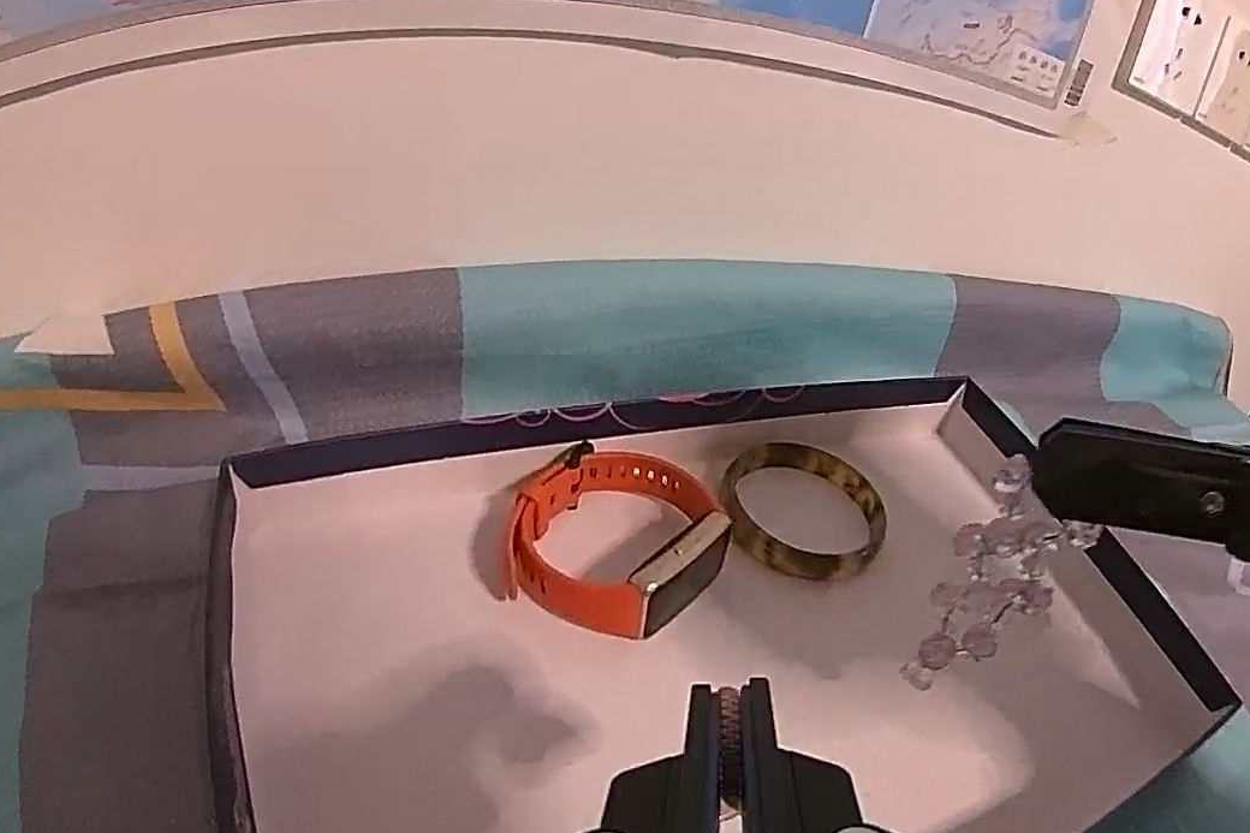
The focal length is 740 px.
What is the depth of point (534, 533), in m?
0.221
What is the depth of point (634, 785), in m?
0.094
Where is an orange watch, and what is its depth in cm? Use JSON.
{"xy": [679, 571], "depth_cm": 20.8}
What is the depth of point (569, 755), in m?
0.184
